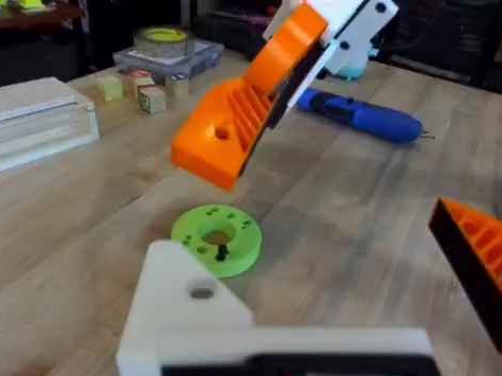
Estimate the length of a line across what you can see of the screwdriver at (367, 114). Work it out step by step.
Actual size ≈ 4.1 cm
Opposite edges: (362, 130), (371, 105)
Apparent size = sqrt((371 - 362)^2 + (130 - 105)^2) = 27 px
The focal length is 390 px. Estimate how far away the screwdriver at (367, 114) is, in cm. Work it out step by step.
Depth = focal length * actual size / apparent size = 390 * 4.1 / 27 = 59.2 cm
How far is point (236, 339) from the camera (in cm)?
10.3
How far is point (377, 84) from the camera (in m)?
0.808
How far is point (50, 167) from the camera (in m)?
0.465
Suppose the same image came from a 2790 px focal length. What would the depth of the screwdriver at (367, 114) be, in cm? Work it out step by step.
Depth = focal length * actual size / apparent size = 2790 * 4.1 / 27 = 423.7 cm
